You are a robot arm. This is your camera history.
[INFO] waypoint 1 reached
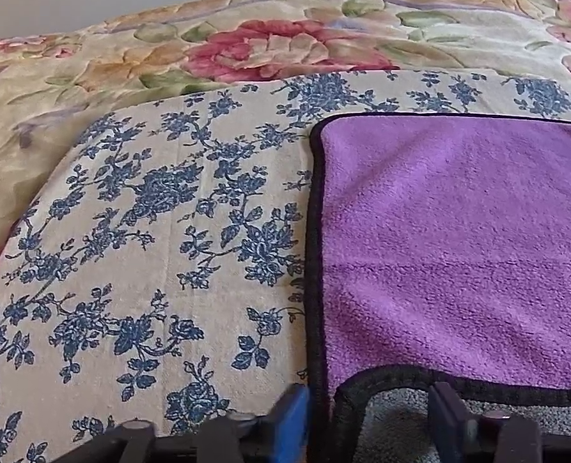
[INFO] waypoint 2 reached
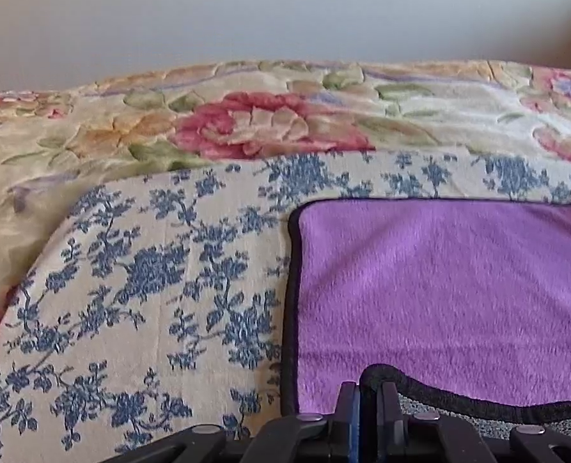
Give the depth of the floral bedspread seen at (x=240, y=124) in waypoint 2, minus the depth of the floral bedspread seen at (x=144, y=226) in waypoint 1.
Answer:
35.9 centimetres
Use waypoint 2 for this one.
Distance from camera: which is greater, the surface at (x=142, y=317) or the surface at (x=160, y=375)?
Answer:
the surface at (x=142, y=317)
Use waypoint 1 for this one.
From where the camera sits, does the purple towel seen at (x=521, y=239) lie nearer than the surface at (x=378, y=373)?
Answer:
no
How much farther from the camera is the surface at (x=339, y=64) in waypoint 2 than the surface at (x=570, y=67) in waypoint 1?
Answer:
28.0 centimetres
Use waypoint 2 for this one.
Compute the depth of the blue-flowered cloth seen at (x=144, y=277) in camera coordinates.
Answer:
32.3 centimetres
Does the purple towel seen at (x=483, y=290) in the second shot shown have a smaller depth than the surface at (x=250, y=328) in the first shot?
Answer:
no
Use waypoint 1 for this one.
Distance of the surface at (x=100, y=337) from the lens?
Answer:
21.2 centimetres
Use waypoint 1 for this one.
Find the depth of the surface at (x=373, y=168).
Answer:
30.2 centimetres
